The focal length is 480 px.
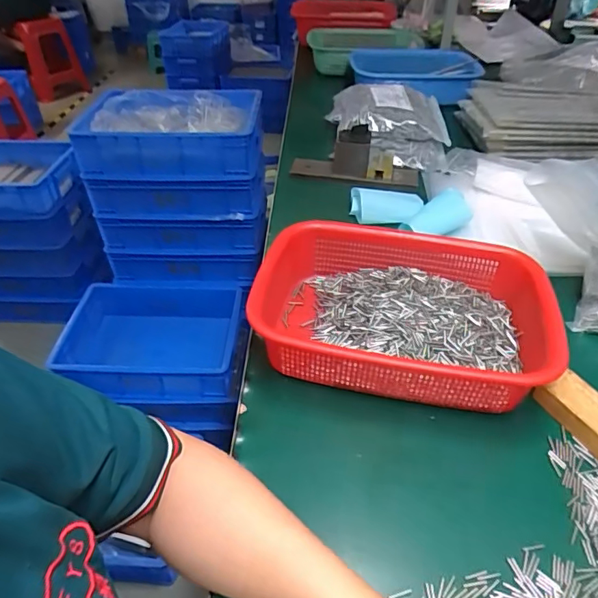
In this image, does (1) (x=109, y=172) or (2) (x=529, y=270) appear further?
(1) (x=109, y=172)

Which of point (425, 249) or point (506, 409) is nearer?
point (506, 409)

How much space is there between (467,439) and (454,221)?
0.35 metres

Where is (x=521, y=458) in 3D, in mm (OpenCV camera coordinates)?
(192, 138, 419)

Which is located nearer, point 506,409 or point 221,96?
point 506,409

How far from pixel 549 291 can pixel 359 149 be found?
1.292 ft

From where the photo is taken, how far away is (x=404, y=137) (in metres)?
0.85

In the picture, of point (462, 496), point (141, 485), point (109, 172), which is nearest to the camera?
point (141, 485)

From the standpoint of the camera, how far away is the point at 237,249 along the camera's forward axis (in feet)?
4.01

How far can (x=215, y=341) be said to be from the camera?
52.72 inches

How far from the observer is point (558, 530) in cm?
37.2

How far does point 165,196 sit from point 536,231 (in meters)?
0.80

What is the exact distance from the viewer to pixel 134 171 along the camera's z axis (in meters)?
1.10

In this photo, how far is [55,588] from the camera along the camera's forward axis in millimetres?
229

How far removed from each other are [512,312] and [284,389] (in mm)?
269

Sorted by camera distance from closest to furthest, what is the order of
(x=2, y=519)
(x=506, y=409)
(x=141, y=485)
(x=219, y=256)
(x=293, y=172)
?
(x=2, y=519) → (x=141, y=485) → (x=506, y=409) → (x=293, y=172) → (x=219, y=256)

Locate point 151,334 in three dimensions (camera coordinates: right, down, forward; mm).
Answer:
(-406, 99, 1333)

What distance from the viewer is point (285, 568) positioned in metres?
0.28

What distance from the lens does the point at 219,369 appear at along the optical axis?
1.06 meters

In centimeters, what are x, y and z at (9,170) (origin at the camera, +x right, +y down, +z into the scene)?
(-88.9, -39.3, 148.5)

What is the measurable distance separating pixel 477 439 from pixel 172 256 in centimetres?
97.3

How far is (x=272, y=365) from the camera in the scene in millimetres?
482

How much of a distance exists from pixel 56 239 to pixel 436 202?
3.932 ft
